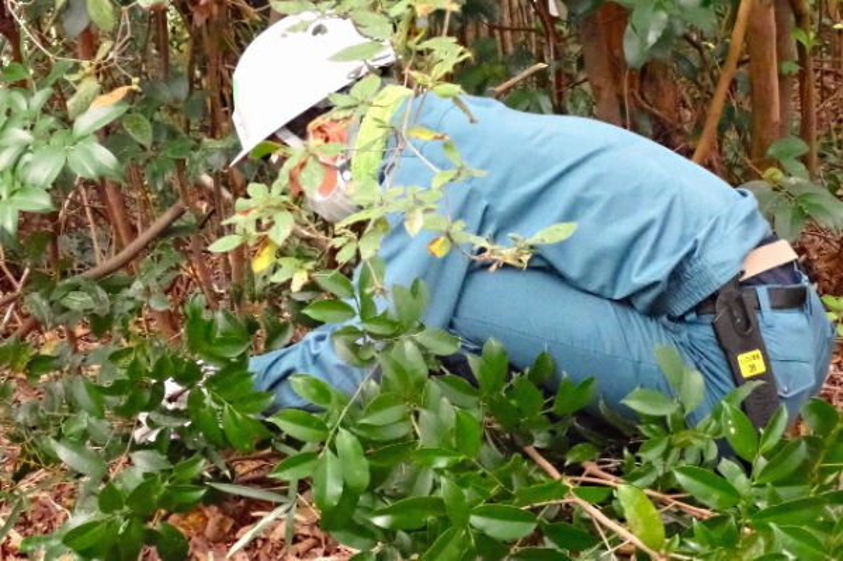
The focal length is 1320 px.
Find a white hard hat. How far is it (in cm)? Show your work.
Location: (292, 73)
Opposite edges: (233, 120), (353, 27)
Size in the image = √((353 − 233)² + (120 − 27)²) = 152 px
Real size ≈ 22.3 cm
Distance = focal length × real size ÷ size in the image = 1320 × 22.3 ÷ 152 = 193.7 cm
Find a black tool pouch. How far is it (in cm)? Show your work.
Location: (745, 352)
Opposite edges: (725, 284), (766, 425)
Size in the image = √((766 − 725)² + (425 − 284)²) = 147 px
Real size ≈ 20.5 cm
Distance = focal length × real size ÷ size in the image = 1320 × 20.5 ÷ 147 = 184.1 cm
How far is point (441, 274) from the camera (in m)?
1.87
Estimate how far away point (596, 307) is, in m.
1.91
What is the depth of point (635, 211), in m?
1.85
